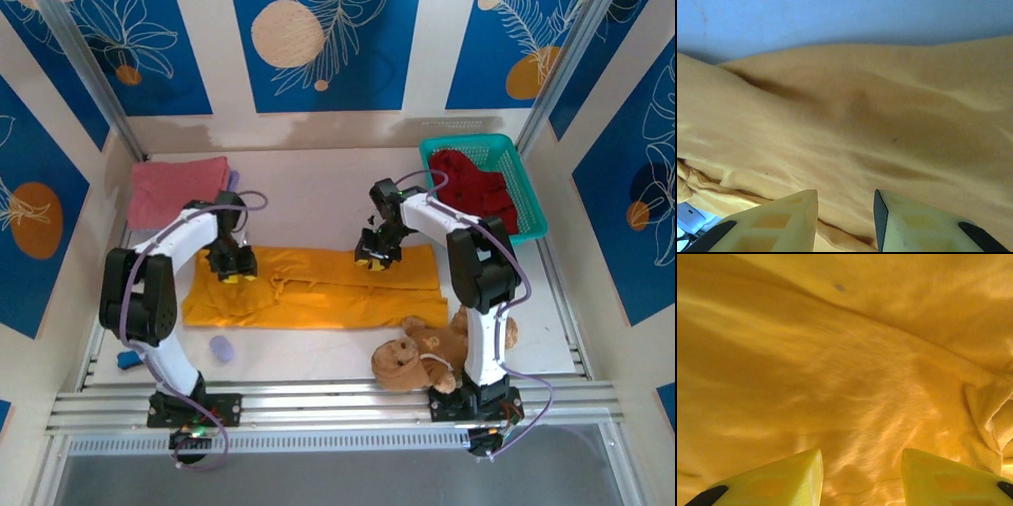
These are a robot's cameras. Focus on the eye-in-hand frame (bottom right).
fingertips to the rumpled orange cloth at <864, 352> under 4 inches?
yep
